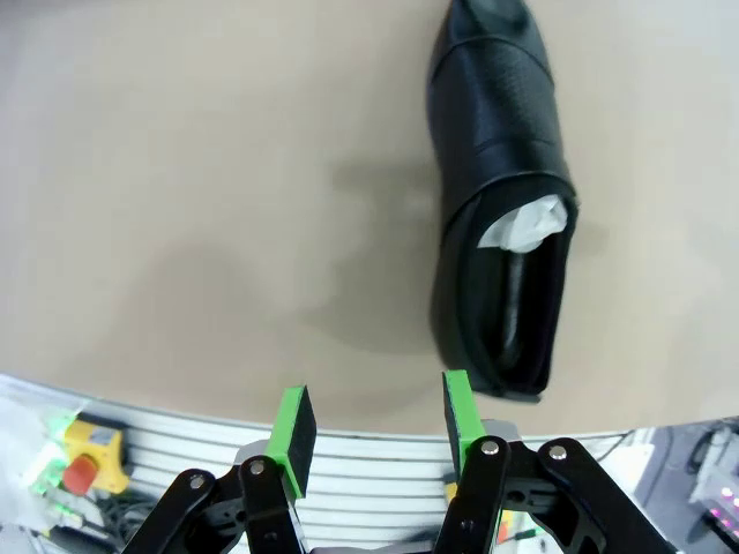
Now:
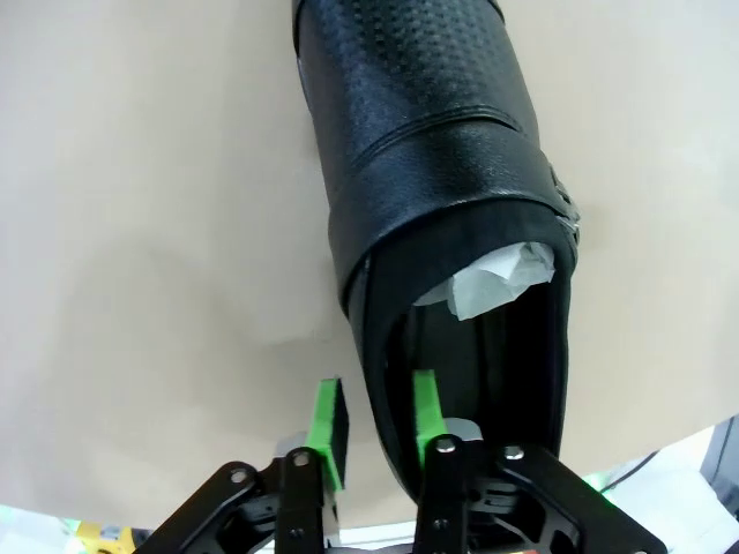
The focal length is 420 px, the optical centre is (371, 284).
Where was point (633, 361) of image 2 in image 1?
[605, 347]
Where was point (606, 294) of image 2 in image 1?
[595, 289]
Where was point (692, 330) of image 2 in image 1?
[651, 339]
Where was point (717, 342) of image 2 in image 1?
[670, 356]
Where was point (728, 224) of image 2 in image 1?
[689, 267]
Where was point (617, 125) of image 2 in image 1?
[622, 176]
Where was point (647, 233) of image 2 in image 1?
[629, 254]
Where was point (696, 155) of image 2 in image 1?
[674, 211]
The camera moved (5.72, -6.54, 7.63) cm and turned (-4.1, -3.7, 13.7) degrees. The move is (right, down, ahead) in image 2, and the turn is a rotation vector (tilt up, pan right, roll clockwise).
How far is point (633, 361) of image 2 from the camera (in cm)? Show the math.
Same point in image 1: (605, 347)
Lens distortion: too large to triangulate
Estimated depth ≈ 21.7 cm
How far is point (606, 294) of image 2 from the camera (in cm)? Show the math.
Same point in image 1: (595, 289)
Lens distortion: too large to triangulate
Estimated depth ≈ 20.2 cm
